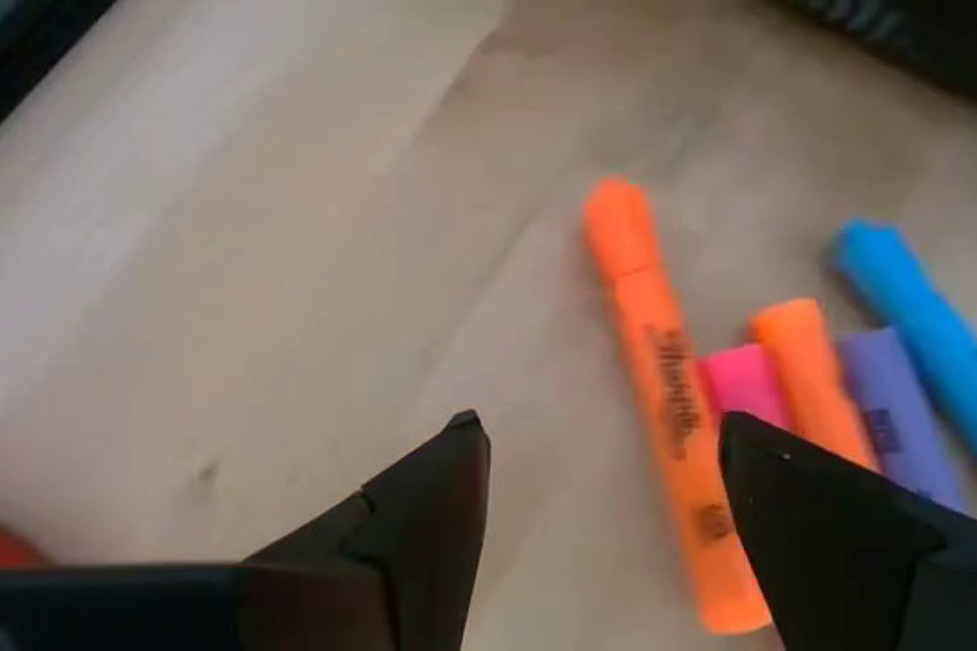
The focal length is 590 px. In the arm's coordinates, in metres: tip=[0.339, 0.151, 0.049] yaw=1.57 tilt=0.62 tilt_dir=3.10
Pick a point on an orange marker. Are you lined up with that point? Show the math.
Orange marker: at (659, 378)
Where the gripper would land if lowered vertically: (579, 453)
Gap right in the picture ≈ 0.019 m
Gap up in the picture ≈ 0.017 m
Picture right, in the arm's axes = (cos(yaw), sin(yaw)) = (cos(1.57), sin(1.57)) = (0.001, 1.000)
Picture up, in the arm's axes = (-sin(yaw), cos(yaw)) = (-1.000, 0.001)
Move = gap right * picture right + gap up * picture up = 0.019 * (0.001, 1.000) + 0.017 * (-1.000, 0.001) = (-0.017, 0.019) m
Target = tip + move = (0.339, 0.151) + (-0.017, 0.019) = (0.322, 0.170) m
Length of the move = sqrt((-0.017)^2 + 0.019^2) = 0.025 m
Lined up (within 0.02 m)? 0.025 >= 0.02, so no
